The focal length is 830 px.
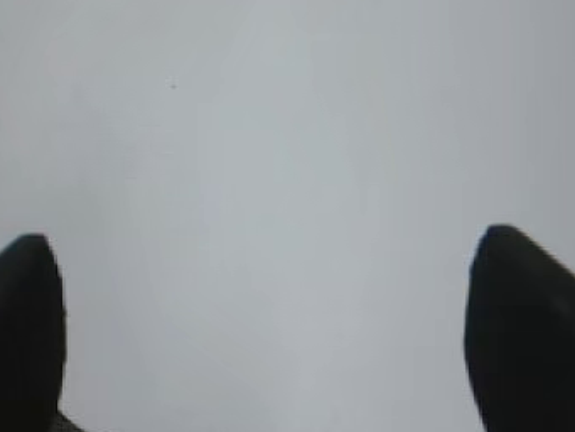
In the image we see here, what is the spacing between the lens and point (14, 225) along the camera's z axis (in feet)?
1.071

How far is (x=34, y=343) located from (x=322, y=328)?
0.211 meters

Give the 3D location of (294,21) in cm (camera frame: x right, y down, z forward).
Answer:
(0.3, -8.7, 36.5)

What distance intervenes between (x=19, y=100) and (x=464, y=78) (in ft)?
0.626

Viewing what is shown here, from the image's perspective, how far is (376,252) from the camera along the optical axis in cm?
32.5

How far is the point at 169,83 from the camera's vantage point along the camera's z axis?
352mm

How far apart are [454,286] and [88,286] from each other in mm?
139

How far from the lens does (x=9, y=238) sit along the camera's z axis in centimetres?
32.4

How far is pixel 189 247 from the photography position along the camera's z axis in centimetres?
32.4

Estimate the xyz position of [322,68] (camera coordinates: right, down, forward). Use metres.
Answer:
(0.016, -0.064, 0.356)

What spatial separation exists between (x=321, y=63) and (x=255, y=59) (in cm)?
2.9

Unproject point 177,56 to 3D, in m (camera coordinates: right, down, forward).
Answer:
(-0.048, -0.070, 0.357)

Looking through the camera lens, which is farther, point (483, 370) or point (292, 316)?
point (292, 316)

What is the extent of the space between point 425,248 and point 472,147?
0.164 feet

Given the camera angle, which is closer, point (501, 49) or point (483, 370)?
point (483, 370)

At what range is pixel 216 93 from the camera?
1.149ft

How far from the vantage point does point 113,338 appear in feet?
1.017

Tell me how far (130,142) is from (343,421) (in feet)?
0.452

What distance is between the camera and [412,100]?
0.351 meters

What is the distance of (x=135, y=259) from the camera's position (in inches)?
12.66

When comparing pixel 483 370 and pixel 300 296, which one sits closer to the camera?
pixel 483 370
